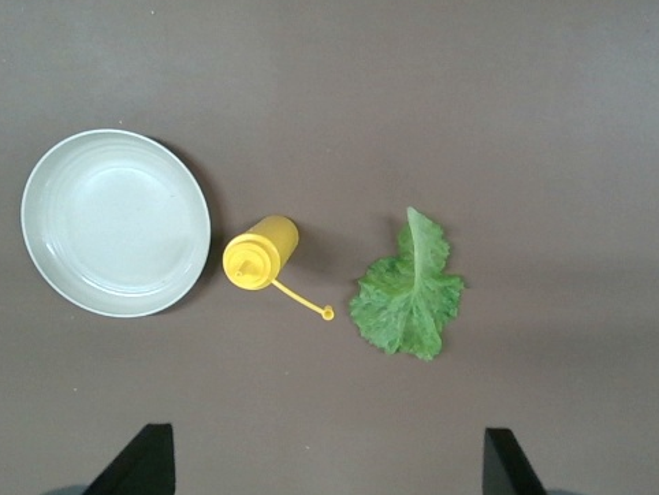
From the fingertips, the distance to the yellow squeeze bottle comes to 27.6 cm.
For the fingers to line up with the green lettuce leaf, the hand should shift 5.1 cm right.
